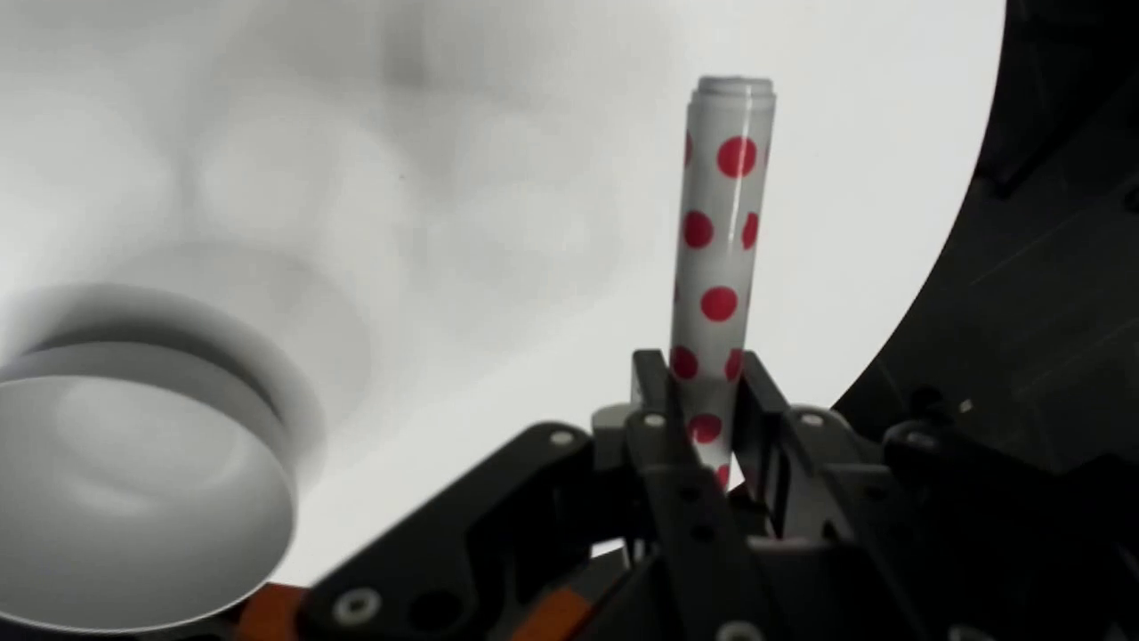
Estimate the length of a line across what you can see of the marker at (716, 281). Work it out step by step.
Physical size ~ 1.6 cm
Edge pixels: (676, 278), (752, 285)
Size in pixels = sqrt((752 - 676)**2 + (285 - 278)**2) = 76 px
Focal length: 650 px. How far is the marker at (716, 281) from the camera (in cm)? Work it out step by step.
Depth = focal length * physical size / size in pixels = 650 * 1.6 / 76 = 13.7 cm
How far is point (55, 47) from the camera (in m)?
0.264
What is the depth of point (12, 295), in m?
0.310
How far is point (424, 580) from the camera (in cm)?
8.7
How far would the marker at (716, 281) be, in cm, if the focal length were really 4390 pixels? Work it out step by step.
Depth = focal length * physical size / size in pixels = 4390 * 1.6 / 76 = 92.4 cm
